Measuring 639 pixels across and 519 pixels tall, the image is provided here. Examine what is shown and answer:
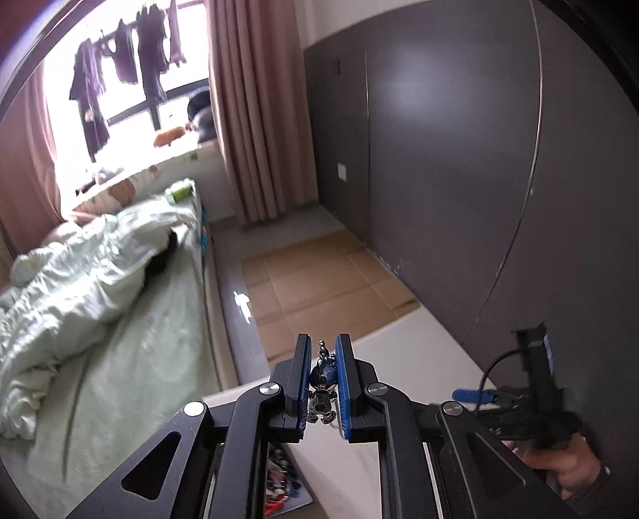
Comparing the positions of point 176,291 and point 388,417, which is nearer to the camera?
point 388,417

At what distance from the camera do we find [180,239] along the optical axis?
28.56 inches

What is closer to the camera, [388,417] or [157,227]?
[388,417]

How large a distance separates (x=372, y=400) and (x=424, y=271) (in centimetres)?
91.5

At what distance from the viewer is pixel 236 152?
4.012 ft

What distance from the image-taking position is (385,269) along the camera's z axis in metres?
1.163

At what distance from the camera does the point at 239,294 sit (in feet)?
3.707

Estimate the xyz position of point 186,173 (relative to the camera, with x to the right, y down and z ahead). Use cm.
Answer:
(-83.8, -64.7, 126.8)

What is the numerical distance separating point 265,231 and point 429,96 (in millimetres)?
1227

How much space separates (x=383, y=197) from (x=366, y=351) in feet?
2.620

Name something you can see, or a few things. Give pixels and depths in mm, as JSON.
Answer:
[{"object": "white tabletop", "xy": [351, 475], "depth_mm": 241}]

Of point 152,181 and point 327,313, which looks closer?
point 327,313

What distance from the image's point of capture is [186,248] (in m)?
0.708

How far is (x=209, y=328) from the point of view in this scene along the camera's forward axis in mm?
658

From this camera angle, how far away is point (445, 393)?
30.9cm

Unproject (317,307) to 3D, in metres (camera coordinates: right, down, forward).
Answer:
(-0.015, 0.124, 1.030)

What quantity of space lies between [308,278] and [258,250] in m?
0.403

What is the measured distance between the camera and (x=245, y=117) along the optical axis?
1.112 meters
